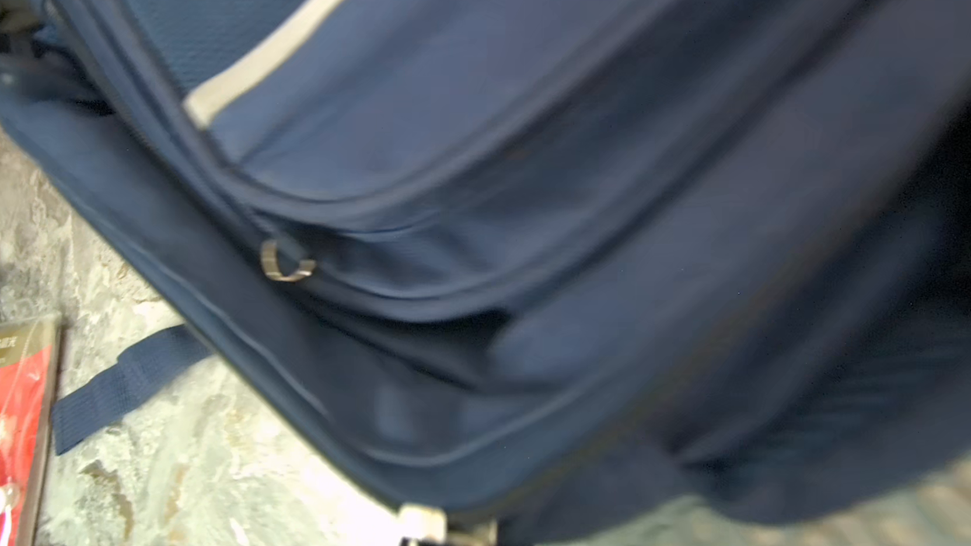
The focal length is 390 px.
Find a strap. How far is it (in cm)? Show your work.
Location: (150, 364)
Endpoints: (108, 368), (137, 407)
Span in the image = √((137 − 108)² + (407 − 368)²) = 49 px
Physical span ≈ 2.4 cm
Depth = focal length × physical span / span in the image = 390 × 2.4 / 49 = 19.1 cm
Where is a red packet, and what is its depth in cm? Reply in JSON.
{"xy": [17, 383], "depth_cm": 21.1}
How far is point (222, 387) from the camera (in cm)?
18.3
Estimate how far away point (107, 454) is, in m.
0.193
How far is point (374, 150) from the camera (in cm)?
8.2
